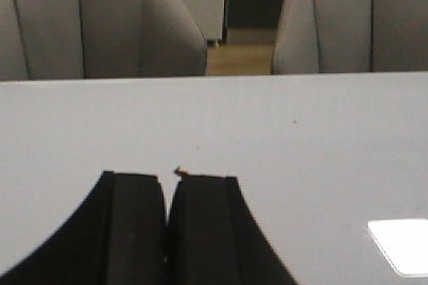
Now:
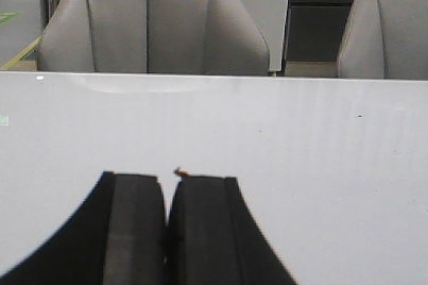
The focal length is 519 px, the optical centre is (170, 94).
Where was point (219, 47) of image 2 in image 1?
[155, 38]
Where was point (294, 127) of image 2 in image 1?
[231, 138]
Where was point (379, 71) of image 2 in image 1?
[314, 58]
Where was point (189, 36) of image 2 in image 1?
[125, 28]
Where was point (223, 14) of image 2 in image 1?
[158, 4]
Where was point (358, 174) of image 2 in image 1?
[292, 194]
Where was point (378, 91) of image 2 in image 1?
[312, 88]
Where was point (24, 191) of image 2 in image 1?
out of view
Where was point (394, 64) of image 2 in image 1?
[327, 50]
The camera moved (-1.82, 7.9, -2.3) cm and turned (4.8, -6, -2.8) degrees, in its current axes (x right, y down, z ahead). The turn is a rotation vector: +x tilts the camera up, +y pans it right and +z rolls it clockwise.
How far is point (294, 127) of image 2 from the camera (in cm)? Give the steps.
In image 1: (231, 138)
Lens distortion: small
Without the rotation = (231, 138) rotated by (-4.8, 6, 2.8) degrees = (285, 188)
Disparity in y = 188 - 127 = 61 px
Pixels from centre = 188 - 94 = 94 px
Depth = (focal length * move down - pixels from centre * move ahead) / disparity = (519 * 7.9 - 94 * (-2.3)) / 61 = (4100.1 - (-216.2)) / 61 = 4316.3 / 61 = 70.8 cm
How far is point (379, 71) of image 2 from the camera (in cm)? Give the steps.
In image 1: (314, 58)
Lens distortion: small
Without the rotation = (314, 58) rotated by (-4.8, 6, 2.8) degrees = (375, 110)
Disparity in y = 110 - 71 = 39 px
Pixels from centre = 110 - 94 = 16 px
Depth = (focal length * move down - pixels from centre * move ahead) / disparity = (519 * 7.9 - 16 * (-2.3)) / 39 = (4100.1 - (-36.8)) / 39 = 4136.9 / 39 = 106.1 cm
